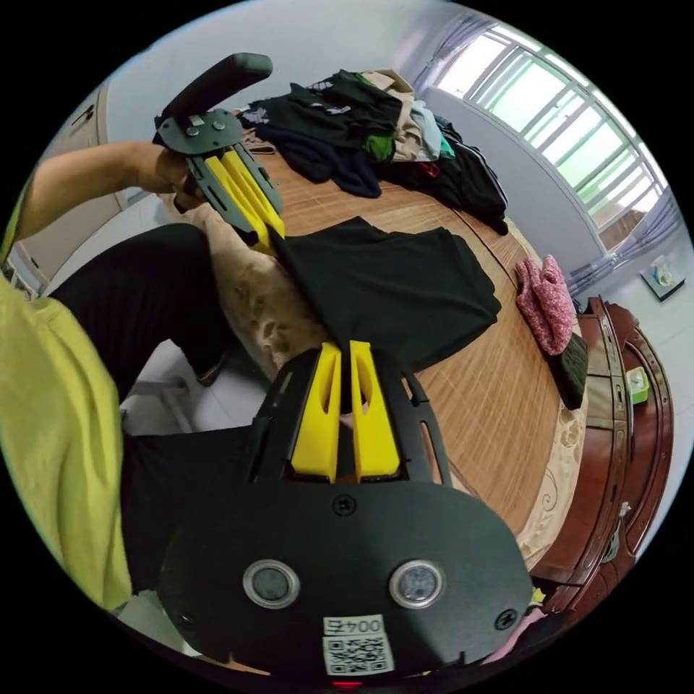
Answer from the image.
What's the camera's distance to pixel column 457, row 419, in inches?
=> 11.7
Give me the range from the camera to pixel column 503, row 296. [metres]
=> 0.483
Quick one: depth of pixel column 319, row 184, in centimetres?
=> 36.8
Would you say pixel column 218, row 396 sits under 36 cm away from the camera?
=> no
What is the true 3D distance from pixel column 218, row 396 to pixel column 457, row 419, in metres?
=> 0.737
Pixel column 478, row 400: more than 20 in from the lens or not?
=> no
